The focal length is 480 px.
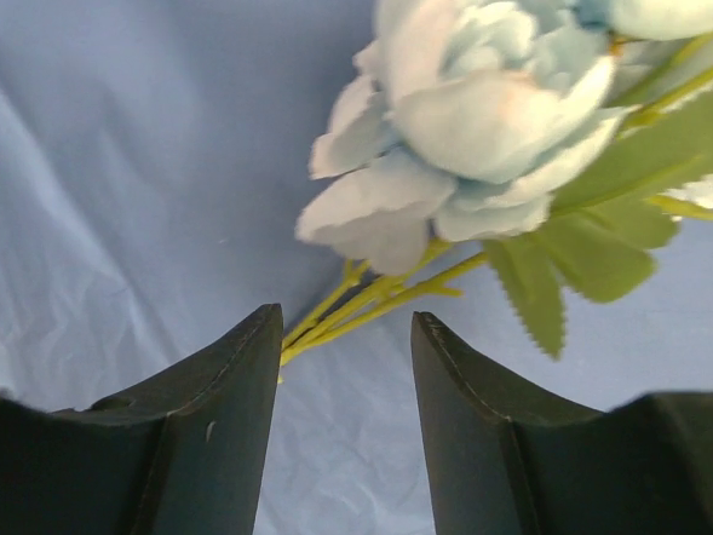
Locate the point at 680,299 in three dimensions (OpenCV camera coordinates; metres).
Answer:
(0.102, 0.010, 0.149)

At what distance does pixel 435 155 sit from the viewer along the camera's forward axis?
85mm

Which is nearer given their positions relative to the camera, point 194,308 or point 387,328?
point 387,328

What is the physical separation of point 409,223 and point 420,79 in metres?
0.028

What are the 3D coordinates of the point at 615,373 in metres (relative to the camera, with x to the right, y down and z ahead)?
(0.092, 0.037, 0.167)

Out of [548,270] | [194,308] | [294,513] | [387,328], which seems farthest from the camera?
[294,513]

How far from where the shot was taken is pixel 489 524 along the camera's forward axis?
0.236ft

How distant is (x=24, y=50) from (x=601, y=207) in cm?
19.3

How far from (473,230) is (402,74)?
0.102ft

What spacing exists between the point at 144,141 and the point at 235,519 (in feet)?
0.443

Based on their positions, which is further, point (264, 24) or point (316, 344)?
point (316, 344)

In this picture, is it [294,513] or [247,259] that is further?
[294,513]

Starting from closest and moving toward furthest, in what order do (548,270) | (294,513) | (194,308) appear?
(548,270) < (194,308) < (294,513)

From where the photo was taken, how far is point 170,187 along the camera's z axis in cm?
17.9

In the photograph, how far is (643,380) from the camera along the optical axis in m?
0.165

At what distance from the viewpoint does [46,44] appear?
16.4 centimetres

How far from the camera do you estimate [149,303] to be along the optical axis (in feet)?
0.688

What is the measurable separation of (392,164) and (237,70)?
8.1 centimetres

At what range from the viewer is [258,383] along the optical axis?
11.5 cm

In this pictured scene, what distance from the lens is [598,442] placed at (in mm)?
44

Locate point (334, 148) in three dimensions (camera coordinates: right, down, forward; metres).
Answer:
(-0.005, -0.028, 0.111)

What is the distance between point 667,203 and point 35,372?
0.296 meters

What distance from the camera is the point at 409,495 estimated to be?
223mm
